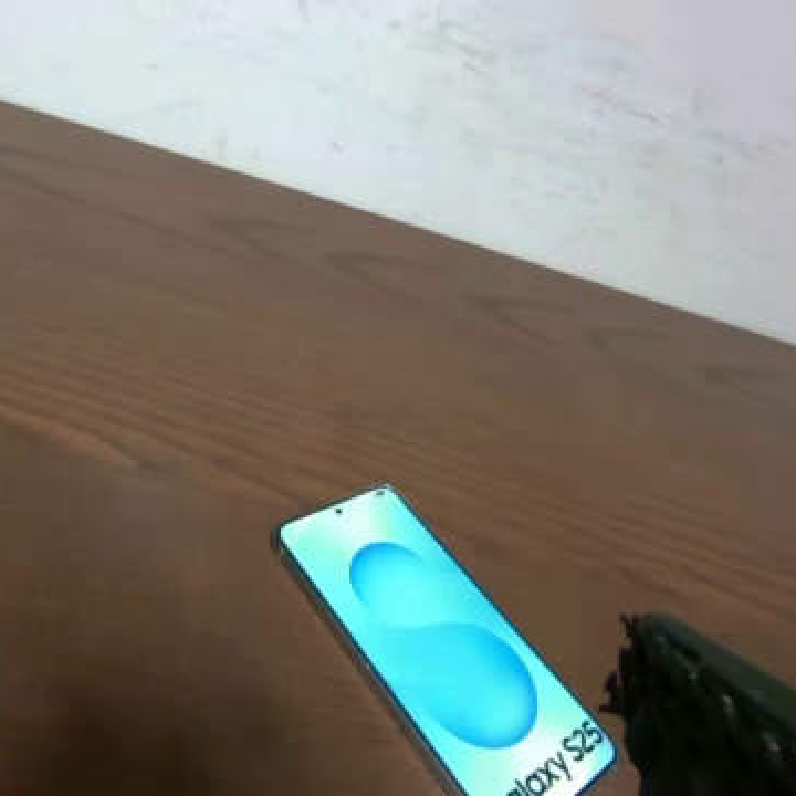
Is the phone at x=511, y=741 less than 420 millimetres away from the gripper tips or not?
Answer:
yes
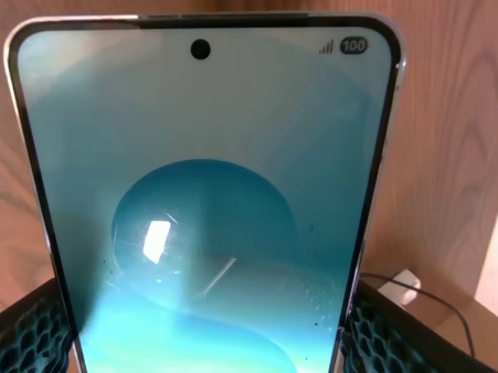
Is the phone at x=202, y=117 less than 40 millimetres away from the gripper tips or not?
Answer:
no
